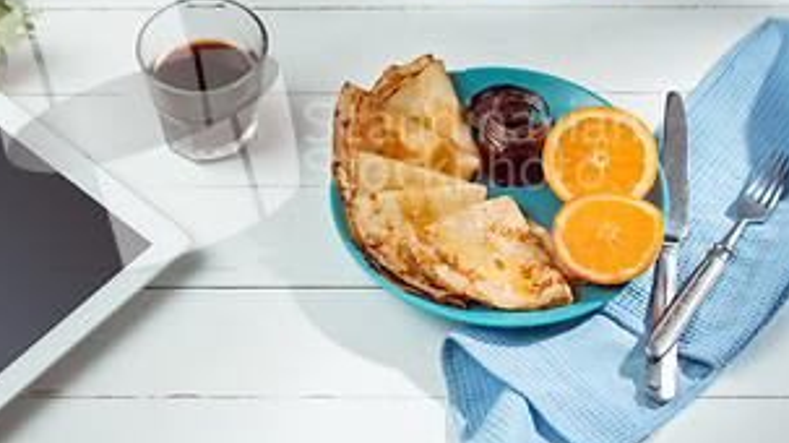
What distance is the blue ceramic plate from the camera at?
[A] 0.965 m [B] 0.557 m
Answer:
[A] 0.965 m
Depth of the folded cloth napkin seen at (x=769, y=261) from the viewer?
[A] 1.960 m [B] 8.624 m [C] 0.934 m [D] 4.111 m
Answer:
[C] 0.934 m
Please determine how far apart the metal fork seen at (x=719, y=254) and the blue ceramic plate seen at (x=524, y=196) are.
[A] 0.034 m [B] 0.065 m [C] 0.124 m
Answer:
[C] 0.124 m
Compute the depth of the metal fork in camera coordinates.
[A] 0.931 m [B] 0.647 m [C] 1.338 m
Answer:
[A] 0.931 m
